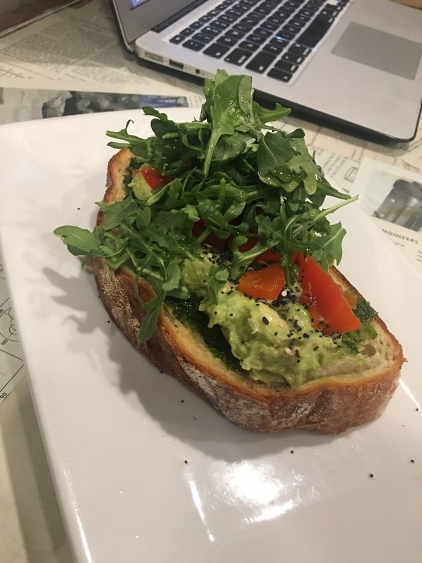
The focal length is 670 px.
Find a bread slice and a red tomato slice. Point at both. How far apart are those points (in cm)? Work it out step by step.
Bread slice: at (231, 384), depth ≈ 24.7 cm
Red tomato slice: at (324, 298), depth ≈ 24.8 cm
Difference across the image ≈ 4.7 cm
Depth difference = 24.8 - 24.7 = 0.1 cm
Total distance = sqrt(difference across the image^2 + depth difference^2) = sqrt(4.7^2 + 0.1^2) = 4.7 cm
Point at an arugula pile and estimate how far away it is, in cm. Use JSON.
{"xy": [216, 194], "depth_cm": 25.4}
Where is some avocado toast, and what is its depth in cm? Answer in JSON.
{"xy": [237, 270], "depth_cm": 24.5}
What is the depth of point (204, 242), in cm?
26.1
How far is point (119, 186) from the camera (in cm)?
29.9
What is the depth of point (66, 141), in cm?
31.9
